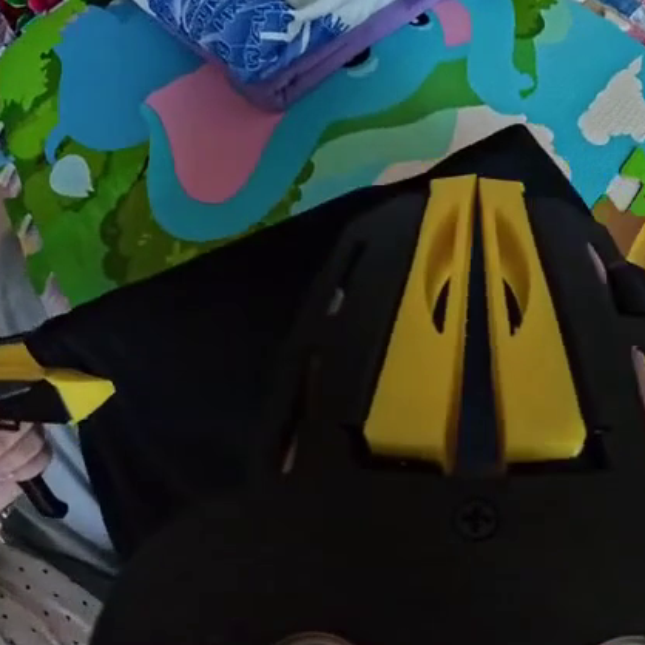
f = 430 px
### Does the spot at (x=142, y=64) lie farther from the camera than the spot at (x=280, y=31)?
Yes

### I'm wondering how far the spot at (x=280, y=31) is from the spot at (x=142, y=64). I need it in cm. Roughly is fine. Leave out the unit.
25

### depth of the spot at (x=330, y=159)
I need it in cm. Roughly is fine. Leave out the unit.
41

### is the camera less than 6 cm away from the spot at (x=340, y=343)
No

